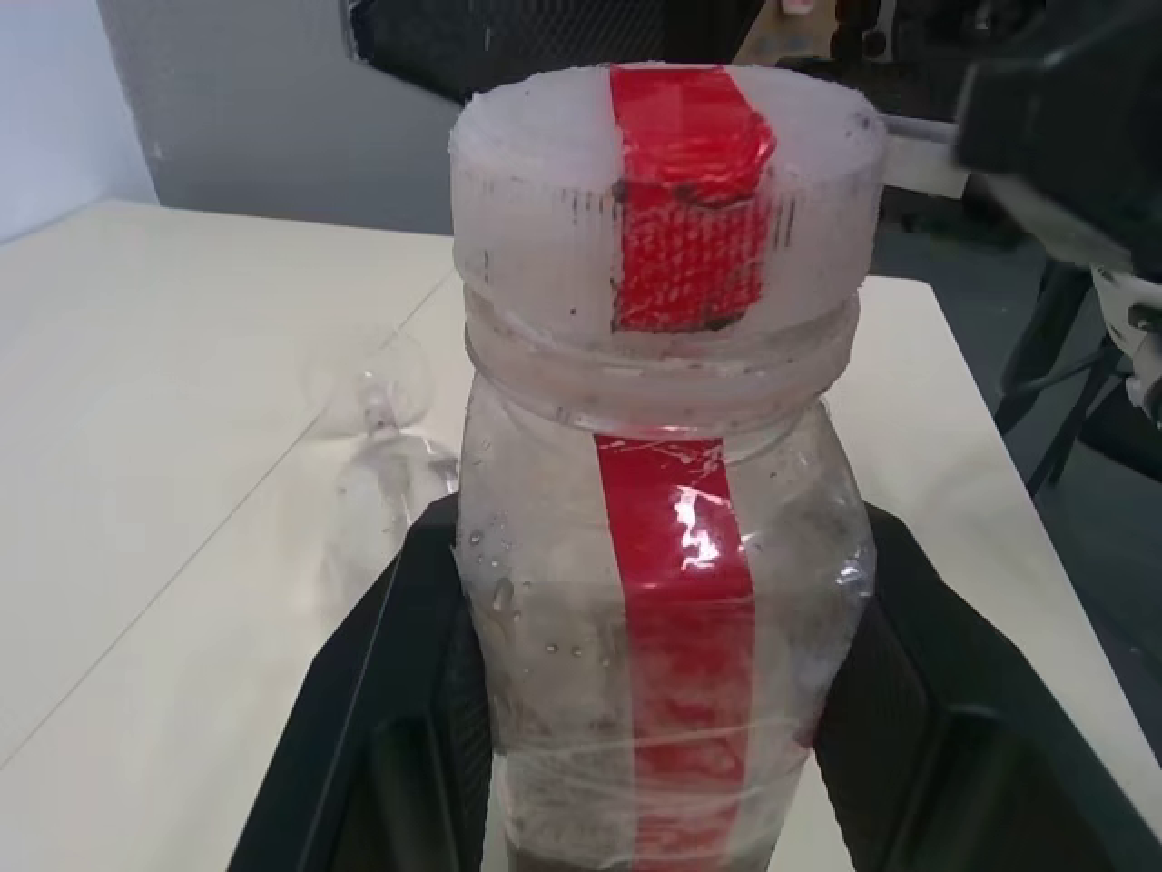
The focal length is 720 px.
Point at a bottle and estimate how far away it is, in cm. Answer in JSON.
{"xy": [667, 222], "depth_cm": 5.4}
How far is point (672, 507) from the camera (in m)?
0.062
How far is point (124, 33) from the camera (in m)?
0.720
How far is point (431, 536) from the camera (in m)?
0.074
